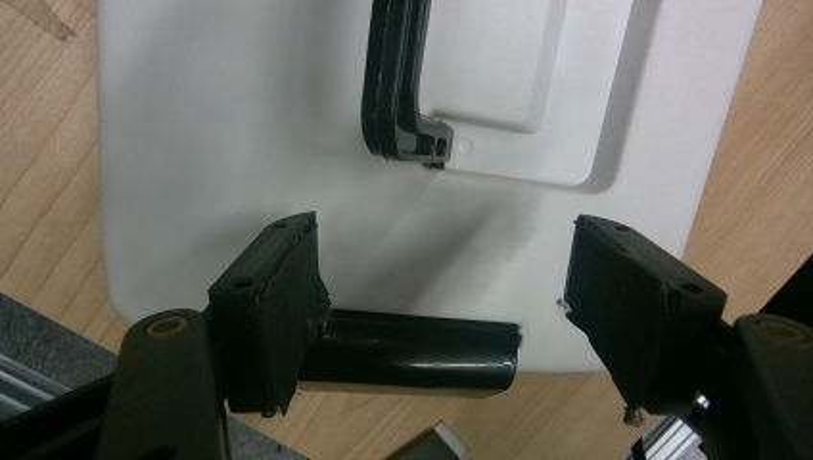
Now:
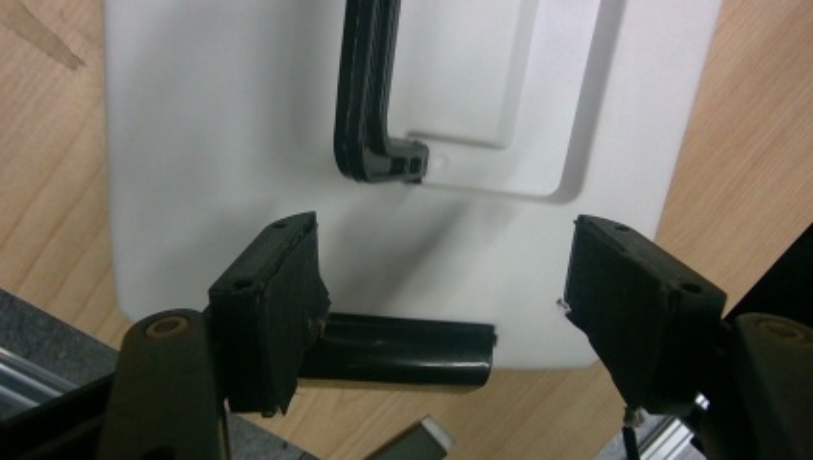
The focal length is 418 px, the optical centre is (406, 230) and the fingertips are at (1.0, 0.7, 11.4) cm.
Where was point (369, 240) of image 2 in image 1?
[386, 231]
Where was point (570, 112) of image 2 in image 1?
[604, 94]
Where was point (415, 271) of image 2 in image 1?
[436, 265]
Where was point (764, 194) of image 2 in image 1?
[797, 188]
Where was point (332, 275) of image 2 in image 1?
[337, 273]
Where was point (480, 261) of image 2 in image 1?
[505, 255]
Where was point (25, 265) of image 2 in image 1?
[7, 256]
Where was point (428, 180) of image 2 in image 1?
[451, 166]
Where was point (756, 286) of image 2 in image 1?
[786, 286]
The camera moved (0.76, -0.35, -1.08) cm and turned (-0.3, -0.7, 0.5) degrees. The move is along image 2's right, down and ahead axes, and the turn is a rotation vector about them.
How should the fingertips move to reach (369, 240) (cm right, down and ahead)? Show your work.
Same point in image 1: (386, 231)
Lens distortion: small
Corrected for the turn = (386, 231) rotated by (0.3, 0.7, -0.5) degrees = (391, 229)
Parallax in x = 391 - 369 = 22 px
Pixels from centre = 391 - 406 = -15 px
Depth = (focal length * move right - pixels from centre * move ahead) / parallax = (418 * 0.76 - (-15) * (-1.08)) / 22 = (317.68 - 16.2) / 22 = 301.48 / 22 = 13.7 cm
Right of the camera = (x - centre x) * depth / focal length = (369 - 406) * 13.7 / 418 = -1.2 cm
Down from the camera = (y - centre y) * depth / focal length = (240 - 230) * 13.7 / 418 = 0.3 cm
From the fingertips = (right, down, depth) - fingertips = (-1.2, 0.3, 13.7) - (1.0, 0.7, 11.4) = (-2.2, -0.4, 2.3) cm
Is that point where the fingertips would close? no
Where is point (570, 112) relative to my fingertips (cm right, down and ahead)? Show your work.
Same point in image 1: (604, 94)
Lens distortion: small
Corrected for the turn = (604, 94) rotated by (0.3, 0.7, -0.5) degrees = (609, 89)
Parallax in x = 609 - 570 = 39 px
Pixels from centre = 609 - 406 = 203 px
Depth = (focal length * move right - pixels from centre * move ahead) / parallax = (418 * 0.76 - 203 * (-1.08)) / 39 = (317.68 - (-219.24)) / 39 = 536.92 / 39 = 13.8 cm
Right of the camera = (x - centre x) * depth / focal length = (570 - 406) * 13.8 / 418 = 5.4 cm
Down from the camera = (y - centre y) * depth / focal length = (112 - 230) * 13.8 / 418 = -3.9 cm
From the fingertips = (right, down, depth) - fingertips = (5.4, -3.9, 13.8) - (1.0, 0.7, 11.4) = (4.4, -4.6, 2.4) cm
Is that point where the fingertips would close? no
